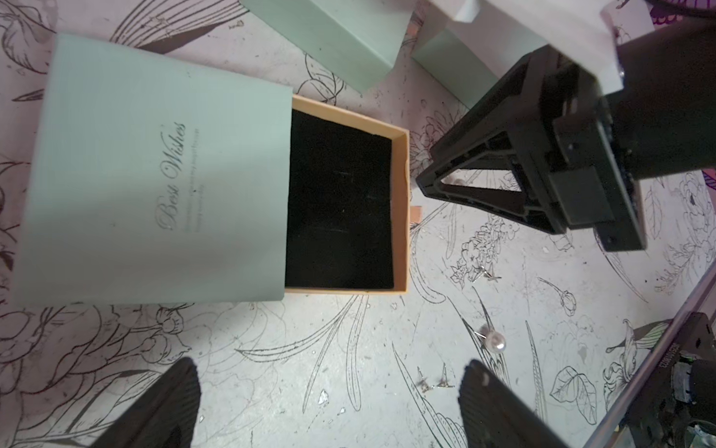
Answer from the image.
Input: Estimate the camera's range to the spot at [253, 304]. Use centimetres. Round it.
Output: About 17 cm.
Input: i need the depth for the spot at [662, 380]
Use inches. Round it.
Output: It's roughly 14 in from the lens.
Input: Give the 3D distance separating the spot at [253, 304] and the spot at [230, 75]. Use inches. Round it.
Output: About 4 in, straight-line.
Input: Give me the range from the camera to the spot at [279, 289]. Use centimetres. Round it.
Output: Depth: 14 cm.
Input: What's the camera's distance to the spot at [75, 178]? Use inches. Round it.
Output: The spot at [75, 178] sits about 4 in away.
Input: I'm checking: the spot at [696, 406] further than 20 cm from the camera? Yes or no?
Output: Yes
